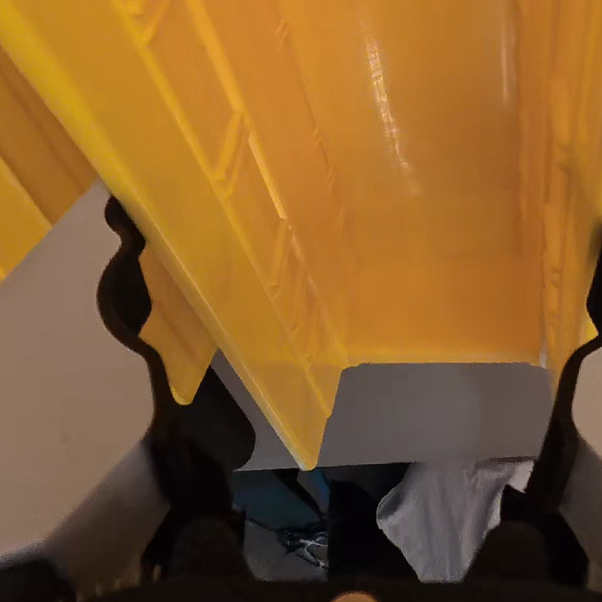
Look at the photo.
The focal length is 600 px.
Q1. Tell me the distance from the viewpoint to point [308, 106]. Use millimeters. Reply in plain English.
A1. The depth of point [308, 106] is 213 millimetres.

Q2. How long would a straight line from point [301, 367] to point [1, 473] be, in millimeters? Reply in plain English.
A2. A straight line from point [301, 367] to point [1, 473] would be 144 millimetres long.

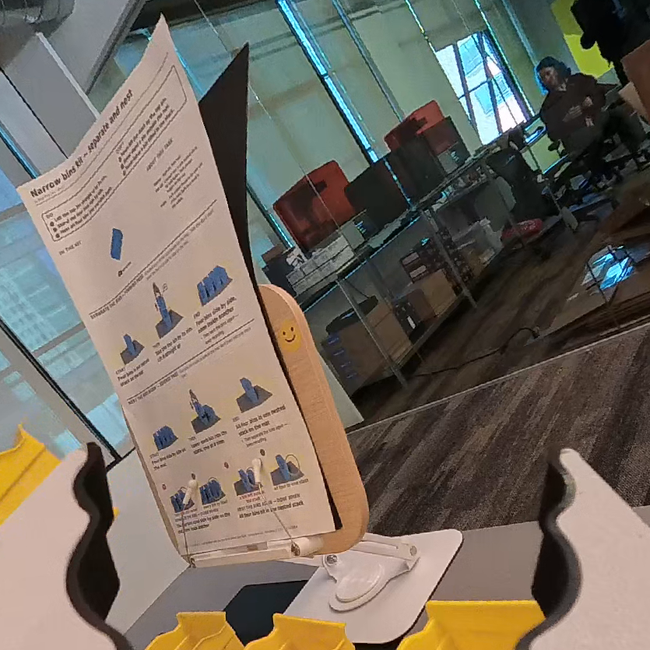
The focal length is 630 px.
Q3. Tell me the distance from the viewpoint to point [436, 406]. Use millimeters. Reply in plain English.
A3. The depth of point [436, 406] is 3475 millimetres.

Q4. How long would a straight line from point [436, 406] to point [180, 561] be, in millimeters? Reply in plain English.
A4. A straight line from point [436, 406] to point [180, 561] would be 1688 millimetres long.

